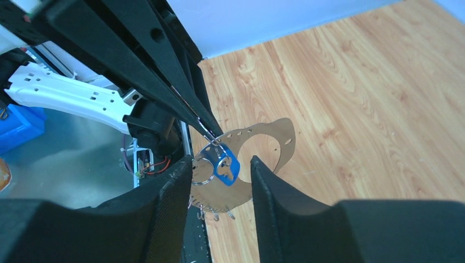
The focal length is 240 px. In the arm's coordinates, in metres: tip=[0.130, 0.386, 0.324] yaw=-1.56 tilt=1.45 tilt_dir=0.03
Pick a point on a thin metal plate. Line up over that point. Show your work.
Thin metal plate: pixel (217, 197)
Where the gripper would land: (230, 183)
Gap right in the picture ~ -0.012 m
Gap up in the picture ~ -0.007 m
Picture right, in the arm's axes = (cos(yaw), sin(yaw)) = (cos(-1.56), sin(-1.56)) = (0.011, -1.000)
Picture up, in the arm's axes = (-sin(yaw), cos(yaw)) = (1.000, 0.011)
Move = gap right * picture right + gap up * picture up = -0.012 * (0.011, -1.000) + (-0.007) * (1.000, 0.011) = (-0.007, 0.012) m
New position = tip + move = (0.130, 0.386) + (-0.007, 0.012) = (0.123, 0.398) m
Length of the move = sqrt((-0.007)**2 + 0.012**2) = 0.014 m
Lined up before the move (within 0.02 m)? 0.014 < 0.02, so yes
